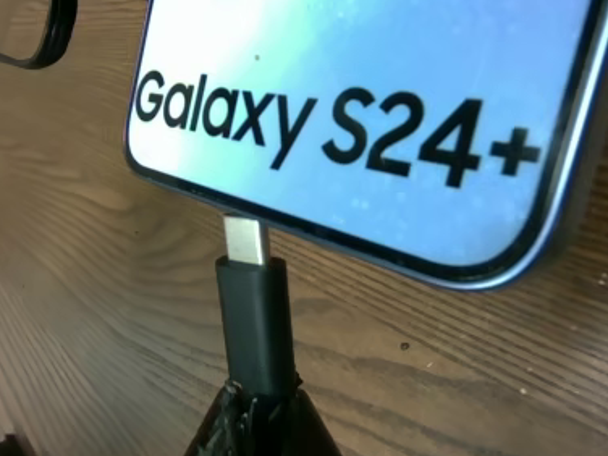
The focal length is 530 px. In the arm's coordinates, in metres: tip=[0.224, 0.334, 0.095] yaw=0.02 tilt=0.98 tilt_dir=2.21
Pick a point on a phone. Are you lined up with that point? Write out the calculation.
Phone: at (375, 78)
Where the gripper would land if lowered straight down: (497, 405)
Gap right in the picture: about 0.041 m, ignoring height (the point only appears left of the landing spot because of the viewpoint)
Gap up in the picture: about 0.038 m
Picture right, in the arm's axes = (cos(yaw), sin(yaw)) = (cos(0.02), sin(0.02)) = (1.000, 0.020)
Picture up, in the arm's axes = (-sin(yaw), cos(yaw)) = (-0.020, 1.000)
Move = gap right * picture right + gap up * picture up = 0.041 * (1.000, 0.020) + 0.038 * (-0.020, 1.000) = (0.040, 0.039) m
Goal = tip + move = (0.224, 0.334) + (0.040, 0.039) = (0.264, 0.373) m
Length of the move = sqrt(0.040^2 + 0.039^2) = 0.056 m
Lined up (within 0.02 m)? 0.056 >= 0.02, so no
